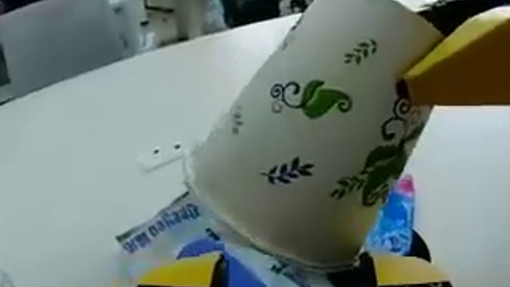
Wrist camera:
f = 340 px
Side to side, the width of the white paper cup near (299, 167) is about 5.5 cm.
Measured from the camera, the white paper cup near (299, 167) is 9.5 cm away.
